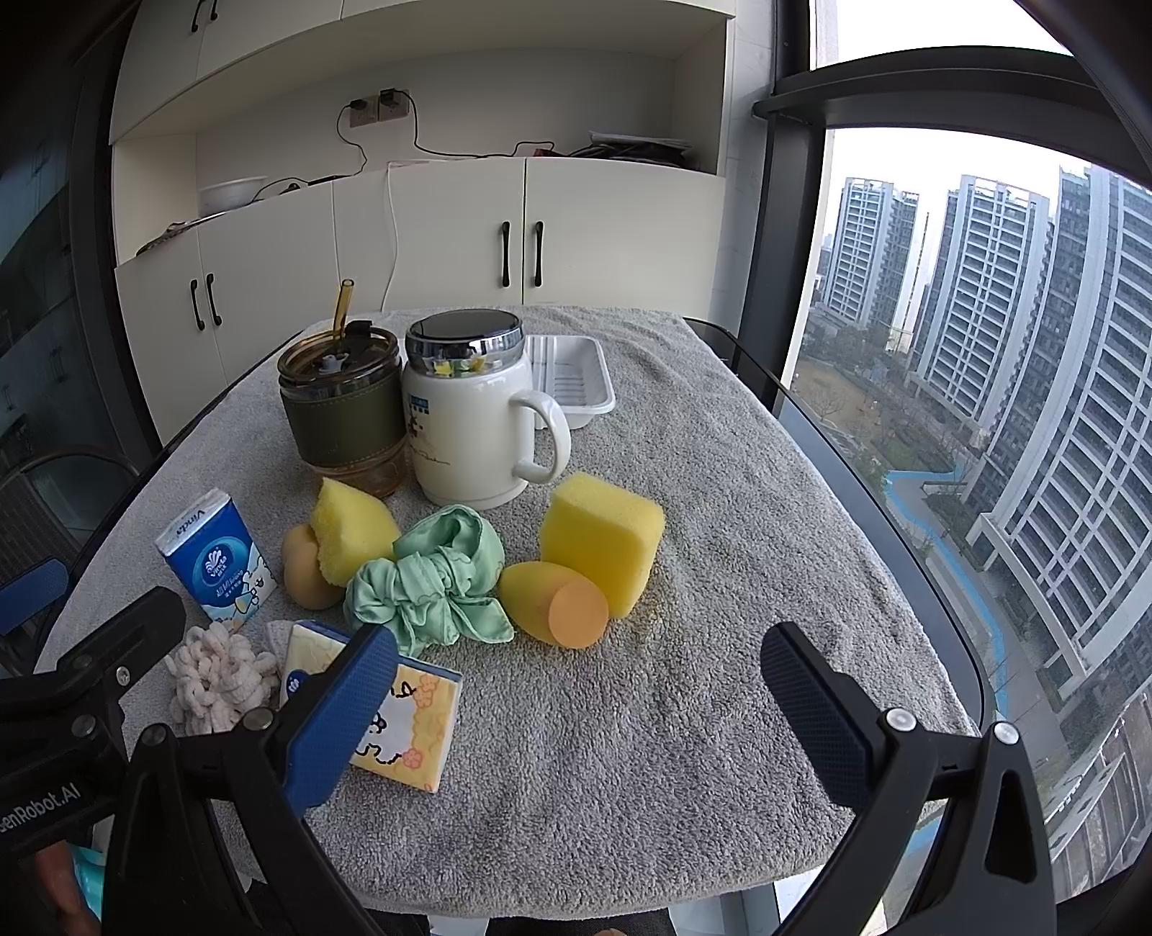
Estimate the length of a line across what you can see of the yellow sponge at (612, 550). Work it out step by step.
Actual size: about 5.9 cm
Edges: (543, 522), (651, 566)
Size in the image = sqrt((651 - 543)^2 + (566 - 522)^2) = 117 px
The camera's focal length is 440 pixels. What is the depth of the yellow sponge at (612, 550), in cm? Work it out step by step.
Depth = focal length * actual size / size in the image = 440 * 5.9 / 117 = 22.2 cm
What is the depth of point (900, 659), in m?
0.207
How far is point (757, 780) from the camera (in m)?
0.161
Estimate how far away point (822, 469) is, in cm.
37.4
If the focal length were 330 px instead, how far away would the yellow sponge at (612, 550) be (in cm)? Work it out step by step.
Depth = focal length * actual size / size in the image = 330 * 5.9 / 117 = 16.6 cm
